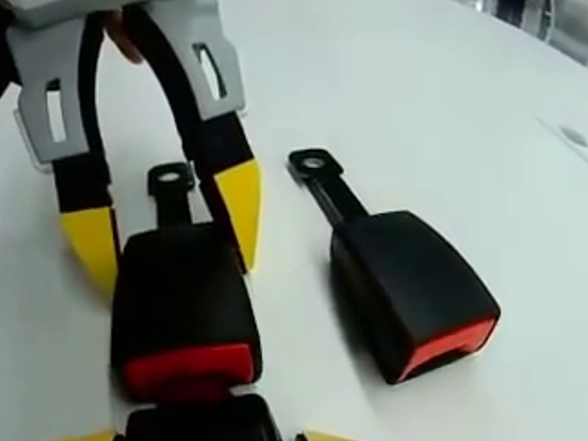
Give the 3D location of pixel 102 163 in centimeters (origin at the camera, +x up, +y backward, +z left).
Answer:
(2.5, -14.2, 7.6)

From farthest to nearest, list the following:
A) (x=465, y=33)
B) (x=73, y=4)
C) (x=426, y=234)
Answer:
(x=465, y=33)
(x=426, y=234)
(x=73, y=4)

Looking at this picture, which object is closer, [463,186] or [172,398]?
[172,398]

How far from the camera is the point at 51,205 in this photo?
8.26 inches

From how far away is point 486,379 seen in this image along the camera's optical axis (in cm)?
14.7

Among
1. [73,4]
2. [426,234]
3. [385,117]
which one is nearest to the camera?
[73,4]

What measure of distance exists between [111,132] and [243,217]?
0.179 metres

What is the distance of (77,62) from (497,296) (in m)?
0.224

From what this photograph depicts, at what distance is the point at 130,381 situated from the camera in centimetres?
11.3

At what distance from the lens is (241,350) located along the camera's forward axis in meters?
0.121

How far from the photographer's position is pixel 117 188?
224mm

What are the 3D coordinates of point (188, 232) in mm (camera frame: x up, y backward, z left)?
(-5, -163, 46)

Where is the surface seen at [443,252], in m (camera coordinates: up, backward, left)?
(-0.012, -0.162, -0.067)

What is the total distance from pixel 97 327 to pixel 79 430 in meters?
0.050

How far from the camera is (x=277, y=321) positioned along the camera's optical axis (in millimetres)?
161

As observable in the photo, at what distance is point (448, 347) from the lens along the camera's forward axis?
0.136 m

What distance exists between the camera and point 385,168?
10.26 inches

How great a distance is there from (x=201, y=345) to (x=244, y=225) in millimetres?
68

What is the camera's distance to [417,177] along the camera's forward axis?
0.257m

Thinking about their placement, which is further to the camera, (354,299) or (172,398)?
(354,299)

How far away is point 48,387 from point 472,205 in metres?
0.262

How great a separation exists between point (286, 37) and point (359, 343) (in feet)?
1.550

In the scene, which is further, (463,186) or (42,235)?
(463,186)
